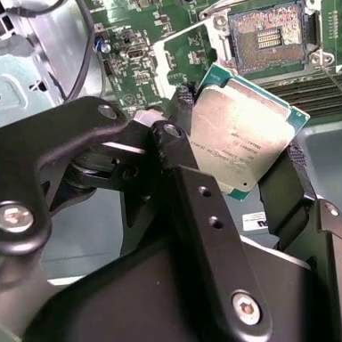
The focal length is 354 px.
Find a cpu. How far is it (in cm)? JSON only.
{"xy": [242, 144], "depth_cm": 14.8}
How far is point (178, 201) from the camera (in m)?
0.083
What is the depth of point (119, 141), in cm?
10.6
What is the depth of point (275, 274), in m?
0.084
